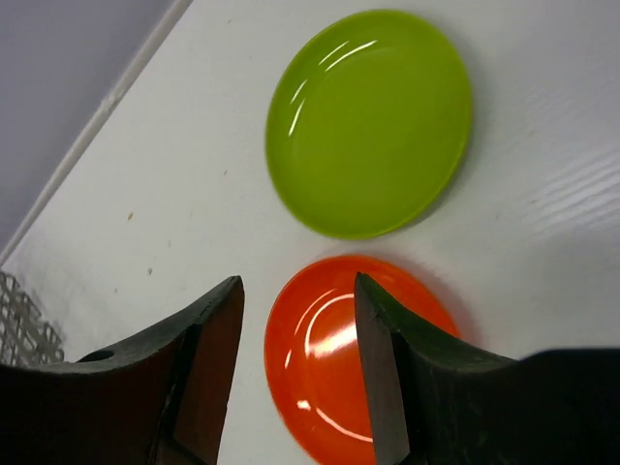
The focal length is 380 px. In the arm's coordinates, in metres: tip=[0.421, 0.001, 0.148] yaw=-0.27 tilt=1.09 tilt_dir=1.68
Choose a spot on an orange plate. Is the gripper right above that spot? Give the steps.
Orange plate: at (313, 365)
Where the gripper would land: (406, 279)
Offset right in the picture ≈ -0.077 m
Offset up in the picture ≈ -0.063 m
Picture right, in the arm's axes = (cos(yaw), sin(yaw)) = (cos(-0.27), sin(-0.27)) = (0.964, -0.267)
Picture up, in the arm's axes = (-sin(yaw), cos(yaw)) = (0.267, 0.964)
Move = offset right × picture right + offset up × picture up = -0.077 × (0.964, -0.267) + (-0.063) × (0.267, 0.964) = (-0.091, -0.040) m
Goal = tip + move = (0.421, 0.001) + (-0.091, -0.040) = (0.330, -0.039) m
Length of the move = √((-0.091)² + (-0.040)²) = 0.099 m
Lined up (within 0.02 m)? 0.099 ≥ 0.02, so no
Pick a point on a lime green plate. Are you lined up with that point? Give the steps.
Lime green plate: at (369, 120)
Where the gripper would land: (406, 279)
Offset right in the picture ≈ -0.023 m
Offset up in the picture ≈ 0.110 m
Picture right, in the arm's axes = (cos(yaw), sin(yaw)) = (cos(-0.27), sin(-0.27)) = (0.964, -0.267)
Picture up, in the arm's axes = (-sin(yaw), cos(yaw)) = (0.267, 0.964)
Move = offset right × picture right + offset up × picture up = -0.023 × (0.964, -0.267) + 0.110 × (0.267, 0.964) = (0.007, 0.112) m
Goal = tip + move = (0.421, 0.001) + (0.007, 0.112) = (0.428, 0.113) m
Length of the move = √(0.007² + 0.112²) = 0.112 m
Lined up (within 0.02 m)? 0.112 ≥ 0.02, so no
